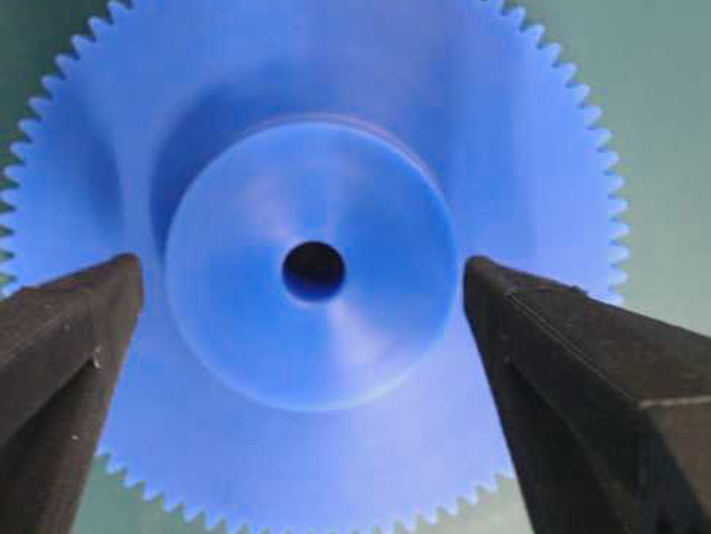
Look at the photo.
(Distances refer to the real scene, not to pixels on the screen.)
Q1. I'd like to know the distance between the spot at pixel [73, 435] and the spot at pixel [406, 396].
A1. around 7.3 centimeters

Q2. I'd like to know the distance between the spot at pixel [554, 416] and the spot at pixel [397, 253].
A2. around 4.4 centimeters

Q3. I'd like to know the distance between the spot at pixel [462, 362] and the spot at pixel [137, 524].
A3. around 7.5 centimeters

Q4. What's the distance from my viewpoint to the spot at pixel [343, 463]?
A4. around 19.0 centimeters

Q5. The spot at pixel [397, 253] vs the spot at pixel [73, 435]: is the first one nearer the camera? Reply YES or NO.
A5. NO

Q6. Which is nearer to us in this shot, the spot at pixel [554, 416] or the spot at pixel [137, 524]?
A6. the spot at pixel [554, 416]

